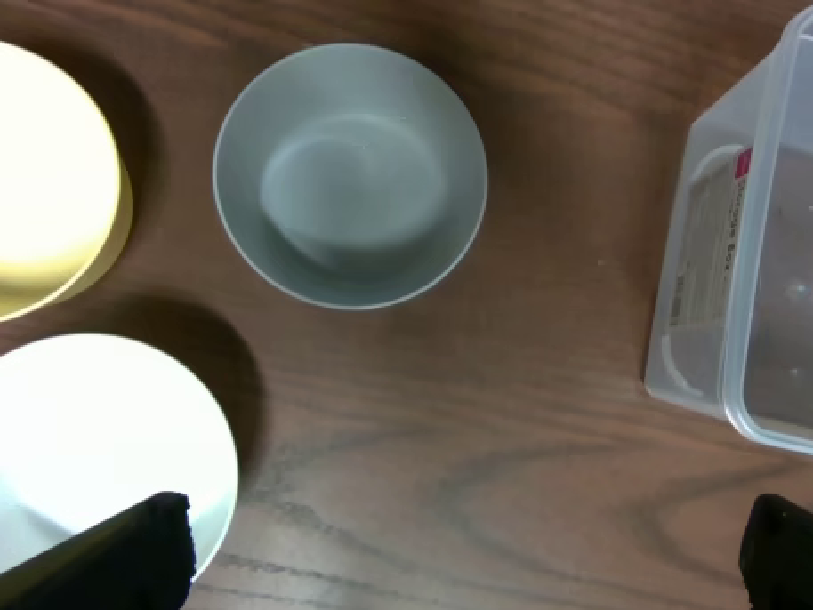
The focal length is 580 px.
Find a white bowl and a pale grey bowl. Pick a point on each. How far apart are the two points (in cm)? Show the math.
White bowl: pixel (82, 427), depth ≈ 27.2 cm
Pale grey bowl: pixel (351, 159), depth ≈ 29.9 cm
Offset across the image ≈ 18.2 cm
Depth offset = 29.9 − 27.2 = 2.7 cm
Total distance = √(offset across the image² + depth offset²) = √(18.2² + 2.7²) = 18.4 cm
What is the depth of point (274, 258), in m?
0.27
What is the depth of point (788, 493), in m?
0.33
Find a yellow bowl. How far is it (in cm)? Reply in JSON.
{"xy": [6, 175], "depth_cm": 27.4}
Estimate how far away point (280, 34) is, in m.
0.30
